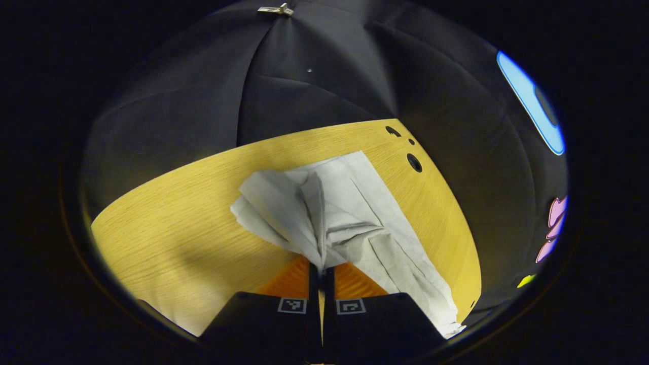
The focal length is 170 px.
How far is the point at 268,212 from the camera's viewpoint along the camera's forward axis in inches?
4.92

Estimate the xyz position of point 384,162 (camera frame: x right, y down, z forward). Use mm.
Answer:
(103, -44, 262)

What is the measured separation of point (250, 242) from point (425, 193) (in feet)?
1.058

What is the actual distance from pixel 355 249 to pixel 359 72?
459 mm

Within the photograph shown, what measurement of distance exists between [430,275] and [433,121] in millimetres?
407

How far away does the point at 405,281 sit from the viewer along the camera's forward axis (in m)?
0.151

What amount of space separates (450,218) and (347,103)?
453 millimetres

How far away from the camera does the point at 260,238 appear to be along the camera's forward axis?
0.124 m

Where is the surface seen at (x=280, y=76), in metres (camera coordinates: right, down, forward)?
(-0.118, -0.331, 0.332)

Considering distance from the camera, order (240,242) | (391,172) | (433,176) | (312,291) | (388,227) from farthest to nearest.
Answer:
1. (433,176)
2. (391,172)
3. (388,227)
4. (240,242)
5. (312,291)

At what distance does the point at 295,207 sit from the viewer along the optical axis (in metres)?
0.136

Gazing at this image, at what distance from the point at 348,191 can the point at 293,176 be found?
6.9 centimetres

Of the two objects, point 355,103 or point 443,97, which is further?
point 355,103

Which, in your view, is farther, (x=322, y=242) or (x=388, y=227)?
(x=388, y=227)

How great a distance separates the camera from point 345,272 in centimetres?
10.0

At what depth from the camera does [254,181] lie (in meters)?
0.132

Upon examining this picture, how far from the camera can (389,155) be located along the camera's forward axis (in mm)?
285

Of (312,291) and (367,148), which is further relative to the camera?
(367,148)

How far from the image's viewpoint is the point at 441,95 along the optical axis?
25.5 centimetres

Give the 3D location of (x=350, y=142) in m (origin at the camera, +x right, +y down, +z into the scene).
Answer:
(0.041, -0.077, 0.246)

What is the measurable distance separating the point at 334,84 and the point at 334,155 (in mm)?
312

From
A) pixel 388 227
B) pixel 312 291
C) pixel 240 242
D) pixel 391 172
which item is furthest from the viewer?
pixel 391 172

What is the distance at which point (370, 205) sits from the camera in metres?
0.197
